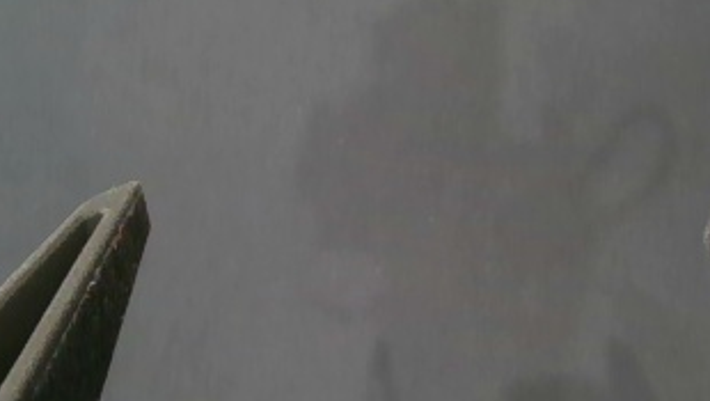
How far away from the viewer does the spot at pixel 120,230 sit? 109 mm
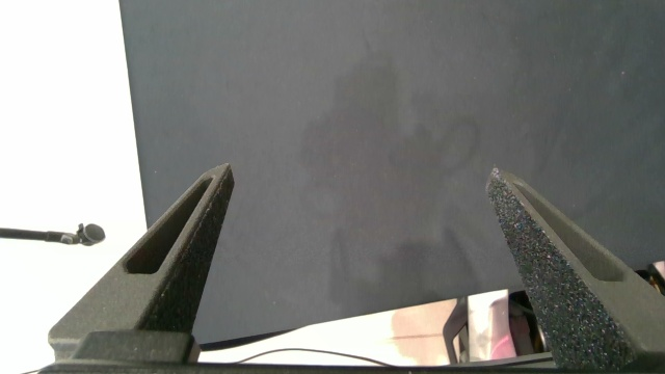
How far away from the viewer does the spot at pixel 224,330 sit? 341 mm
